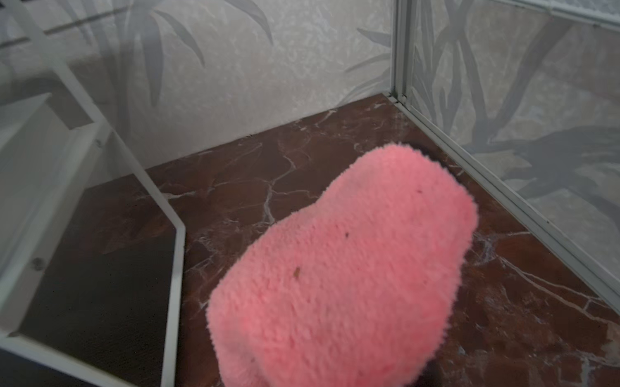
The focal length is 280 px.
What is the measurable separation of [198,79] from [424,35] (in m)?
0.415

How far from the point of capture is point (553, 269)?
281 millimetres

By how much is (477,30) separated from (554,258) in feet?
0.971

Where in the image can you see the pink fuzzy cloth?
[345,281]

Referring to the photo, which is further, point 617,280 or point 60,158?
point 617,280

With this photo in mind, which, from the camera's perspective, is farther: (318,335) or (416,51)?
(416,51)

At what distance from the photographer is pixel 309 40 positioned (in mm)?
517

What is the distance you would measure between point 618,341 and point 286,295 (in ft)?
1.070

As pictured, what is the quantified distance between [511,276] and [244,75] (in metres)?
0.495

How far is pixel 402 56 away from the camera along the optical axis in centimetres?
54.4

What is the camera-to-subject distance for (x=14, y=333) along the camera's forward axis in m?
0.146

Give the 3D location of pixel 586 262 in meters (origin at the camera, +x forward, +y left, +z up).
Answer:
(0.327, -0.325, -0.076)

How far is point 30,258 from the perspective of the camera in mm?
164

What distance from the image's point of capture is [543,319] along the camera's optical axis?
0.830 feet

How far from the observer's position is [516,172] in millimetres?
396

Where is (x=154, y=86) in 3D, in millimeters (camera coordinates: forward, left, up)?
(491, 274, 175)

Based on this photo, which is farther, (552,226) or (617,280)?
(552,226)

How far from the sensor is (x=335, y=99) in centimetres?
59.7
